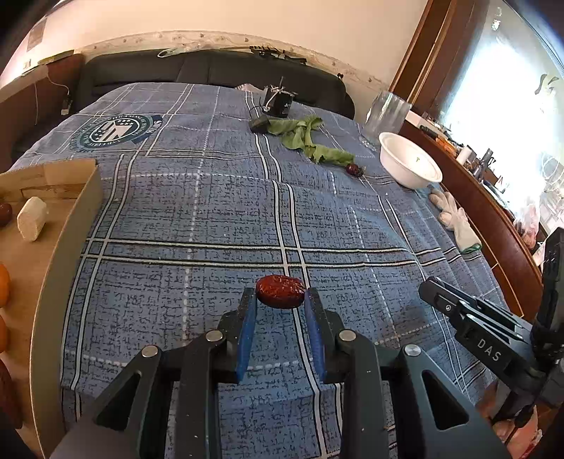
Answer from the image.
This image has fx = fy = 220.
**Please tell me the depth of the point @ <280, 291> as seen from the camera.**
around 0.125 metres

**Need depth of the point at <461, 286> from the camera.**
around 0.221 metres

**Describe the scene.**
A black gripper reaches over a table or bed covered with dark blue striped fabric, with a small shiny reddish-brown object between its fingertips. A cardboard box holding several items is on the left, and a white bowl and a glove are on the right. Green leafy material and a small dark object lie toward the back.

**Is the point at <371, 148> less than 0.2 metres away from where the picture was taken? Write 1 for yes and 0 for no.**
0

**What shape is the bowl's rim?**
Round.

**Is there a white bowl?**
Yes, there is.

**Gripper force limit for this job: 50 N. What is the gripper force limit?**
The gripper force limit is 50 N.

